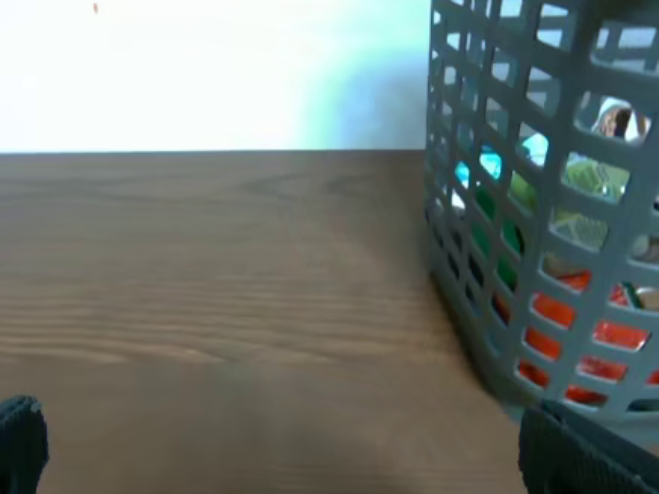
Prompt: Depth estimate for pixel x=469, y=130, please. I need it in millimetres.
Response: 287

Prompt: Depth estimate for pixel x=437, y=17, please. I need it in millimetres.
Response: 327

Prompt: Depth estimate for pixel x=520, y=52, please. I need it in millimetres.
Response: 210

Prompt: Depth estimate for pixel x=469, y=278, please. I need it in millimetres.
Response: 308

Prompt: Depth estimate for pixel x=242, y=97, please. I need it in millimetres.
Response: 576

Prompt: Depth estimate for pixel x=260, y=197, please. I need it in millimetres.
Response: 512

